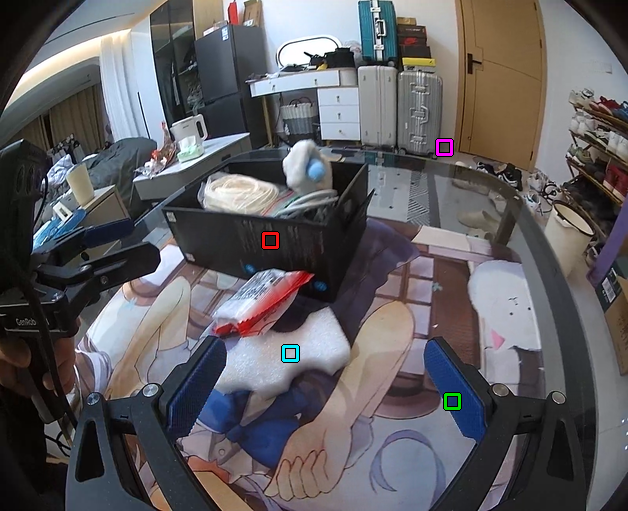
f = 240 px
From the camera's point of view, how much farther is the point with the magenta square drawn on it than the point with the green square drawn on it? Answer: 73.2 inches
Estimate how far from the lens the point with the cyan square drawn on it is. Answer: 5.5 inches
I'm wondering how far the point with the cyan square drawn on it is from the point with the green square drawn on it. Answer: 3.8 inches
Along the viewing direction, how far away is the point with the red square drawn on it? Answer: 6.6 inches
